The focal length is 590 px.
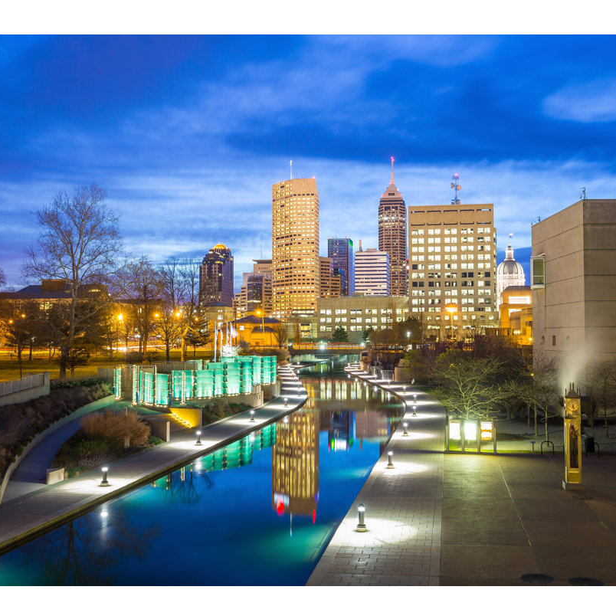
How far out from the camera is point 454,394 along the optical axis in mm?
30513

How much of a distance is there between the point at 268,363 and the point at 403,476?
25.5 m

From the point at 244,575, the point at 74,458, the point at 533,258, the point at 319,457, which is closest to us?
the point at 244,575

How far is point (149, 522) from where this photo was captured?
16.3 metres

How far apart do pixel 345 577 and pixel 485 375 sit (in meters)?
22.6

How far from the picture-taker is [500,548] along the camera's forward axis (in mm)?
12828

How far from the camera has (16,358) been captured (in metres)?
62.2

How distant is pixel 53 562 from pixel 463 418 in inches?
685

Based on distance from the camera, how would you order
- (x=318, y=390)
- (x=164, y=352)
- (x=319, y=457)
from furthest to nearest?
1. (x=164, y=352)
2. (x=318, y=390)
3. (x=319, y=457)

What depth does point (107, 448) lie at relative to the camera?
74.2 ft

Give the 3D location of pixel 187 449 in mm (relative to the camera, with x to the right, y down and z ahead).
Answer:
(-4952, 5803, 24384)

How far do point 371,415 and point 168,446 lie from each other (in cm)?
1593

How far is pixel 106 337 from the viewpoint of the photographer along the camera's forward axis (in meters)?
56.6

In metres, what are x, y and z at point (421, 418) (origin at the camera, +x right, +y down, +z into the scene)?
(6.52, 6.35, 33.97)

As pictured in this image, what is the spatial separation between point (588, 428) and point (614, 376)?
3429 mm

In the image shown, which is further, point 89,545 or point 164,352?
point 164,352

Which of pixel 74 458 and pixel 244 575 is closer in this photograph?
pixel 244 575

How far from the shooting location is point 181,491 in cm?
1955

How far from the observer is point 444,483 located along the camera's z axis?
62.2ft

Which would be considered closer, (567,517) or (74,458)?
(567,517)

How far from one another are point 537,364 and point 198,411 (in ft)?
70.2

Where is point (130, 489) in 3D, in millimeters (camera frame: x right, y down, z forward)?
(-5613, 5760, 18810)

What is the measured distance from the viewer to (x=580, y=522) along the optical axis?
14593mm
